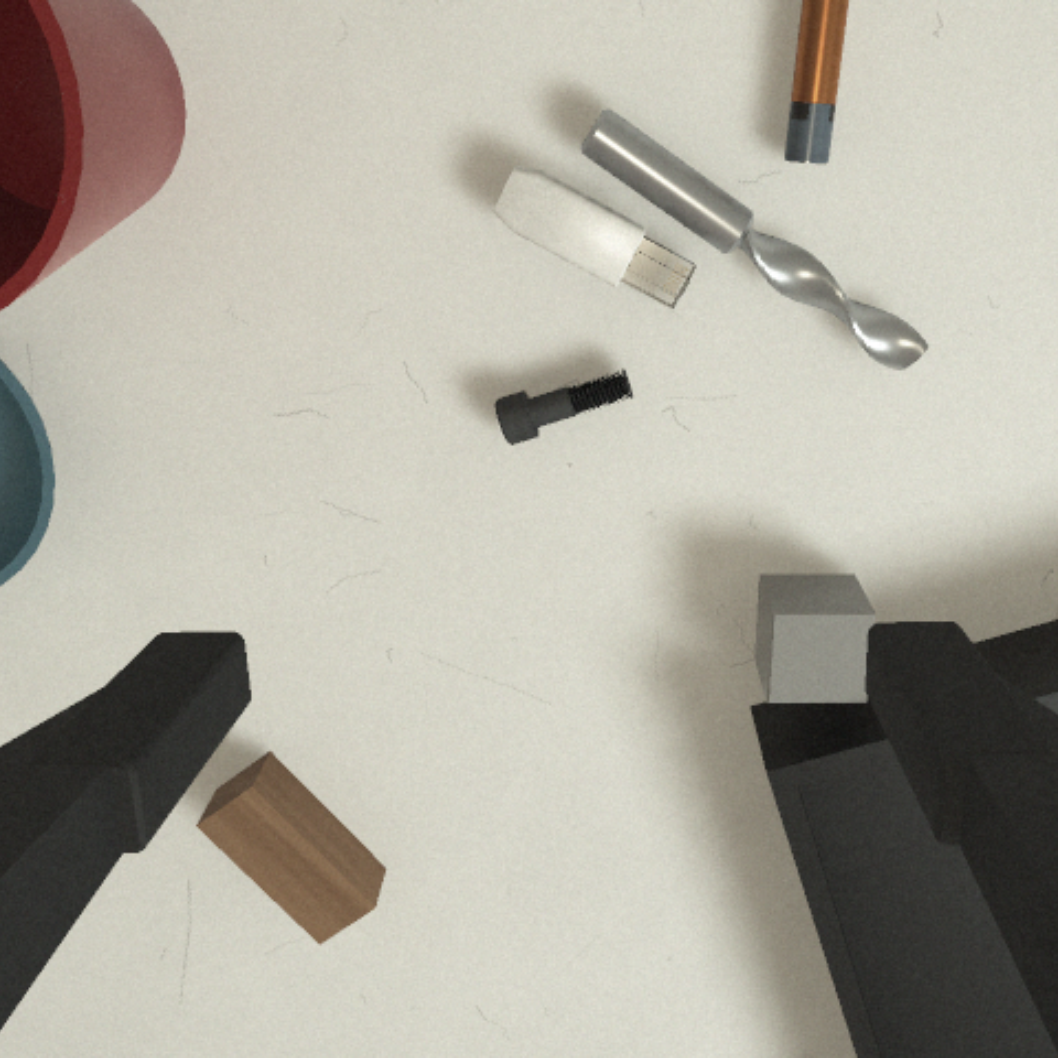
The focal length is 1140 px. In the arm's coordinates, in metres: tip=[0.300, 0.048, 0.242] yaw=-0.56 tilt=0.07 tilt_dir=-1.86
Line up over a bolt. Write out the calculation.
Bolt: pixel (556, 406)
Where the gripper would land: (579, 355)
Gap right in the picture ≈ -0.005 m
Gap up in the picture ≈ -0.010 m
Picture right, in the arm's axes = (cos(yaw), sin(yaw)) = (cos(-0.56), sin(-0.56)) = (0.847, -0.531)
Picture up, in the arm's axes = (-sin(yaw), cos(yaw)) = (0.531, 0.847)
Move = gap right · picture right + gap up · picture up = -0.005 · (0.847, -0.531) + (-0.010) · (0.531, 0.847) = (-0.010, -0.006) m
Goal = tip + move = (0.300, 0.048) + (-0.010, -0.006) = (0.290, 0.042) m
Length of the move = √((-0.010)² + (-0.006)²) = 0.012 m
Lined up already (within 0.02 m)? 0.012 < 0.02, so yes
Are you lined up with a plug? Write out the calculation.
Plug: pixel (591, 234)
Where the gripper would land: (579, 355)
Gap right in the picture ≈ 0.005 m
Gap up in the picture ≈ 0.031 m
Picture right, in the arm's axes = (cos(yaw), sin(yaw)) = (cos(-0.56), sin(-0.56)) = (0.847, -0.531)
Picture up, in the arm's axes = (-sin(yaw), cos(yaw)) = (0.531, 0.847)
Move = gap right · picture right + gap up · picture up = 0.005 · (0.847, -0.531) + 0.031 · (0.531, 0.847) = (0.021, 0.024) m
Goal = tip + move = (0.300, 0.048) + (0.021, 0.024) = (0.321, 0.072) m
Length of the move = √(0.021² + 0.024²) = 0.032 m
Lined up (within 0.02 m)? 0.032 ≥ 0.02, so no
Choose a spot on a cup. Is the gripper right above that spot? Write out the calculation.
Cup: pixel (9, 146)
Where the gripper would land: (579, 355)
Gap right in the picture ≈ -0.133 m
Gap up in the picture ≈ 0.055 m
Picture right, in the arm's axes = (cos(yaw), sin(yaw)) = (cos(-0.56), sin(-0.56)) = (0.847, -0.531)
Picture up, in the arm's axes = (-sin(yaw), cos(yaw)) = (0.531, 0.847)
Move = gap right · picture right + gap up · picture up = -0.133 · (0.847, -0.531) + 0.055 · (0.531, 0.847) = (-0.083, 0.117) m
Goal = tip + move = (0.300, 0.048) + (-0.083, 0.117) = (0.217, 0.165) m
Length of the move = √((-0.083)² + 0.117²) = 0.143 m
Lined up (within 0.02 m)? 0.143 ≥ 0.02, so no
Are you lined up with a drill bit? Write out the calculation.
Drill bit: pixel (735, 230)
Where the gripper would land: (579, 355)
Gap right in the picture ≈ 0.038 m
Gap up in the picture ≈ 0.031 m
Picture right, in the arm's axes = (cos(yaw), sin(yaw)) = (cos(-0.56), sin(-0.56)) = (0.847, -0.531)
Picture up, in the arm's axes = (-sin(yaw), cos(yaw)) = (0.531, 0.847)
Move = gap right · picture right + gap up · picture up = 0.038 · (0.847, -0.531) + 0.031 · (0.531, 0.847) = (0.049, 0.006) m
Goal = tip + move = (0.300, 0.048) + (0.049, 0.006) = (0.349, 0.054) m
Length of the move = √(0.049² + 0.006²) = 0.049 m
Lined up (within 0.02 m)? 0.049 ≥ 0.02, so no
